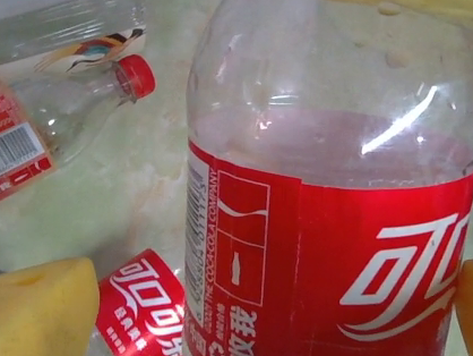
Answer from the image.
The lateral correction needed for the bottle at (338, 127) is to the right.
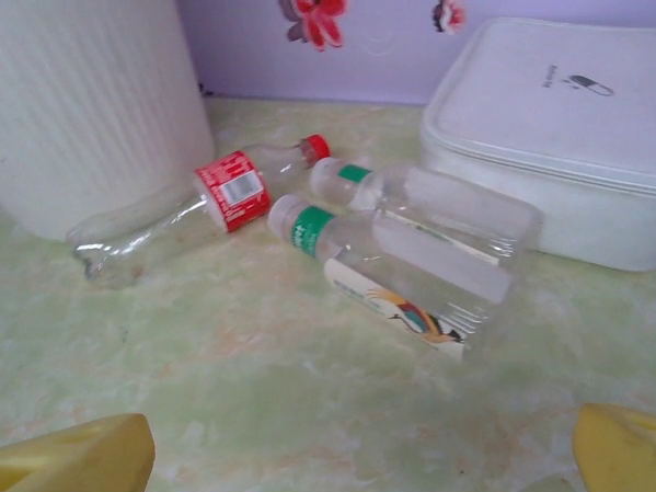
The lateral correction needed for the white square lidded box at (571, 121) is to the right.
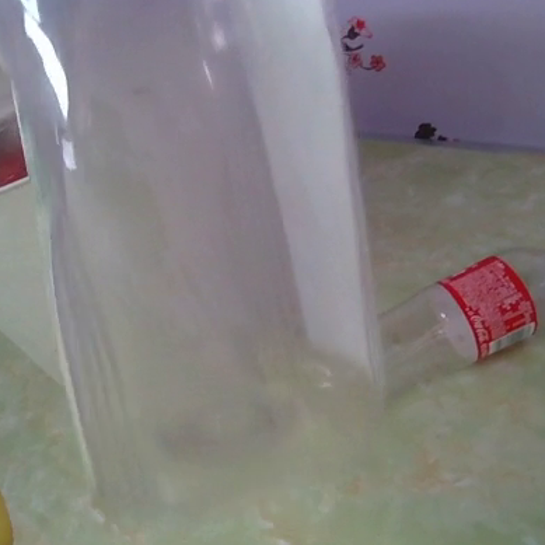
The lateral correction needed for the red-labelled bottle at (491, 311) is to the right.
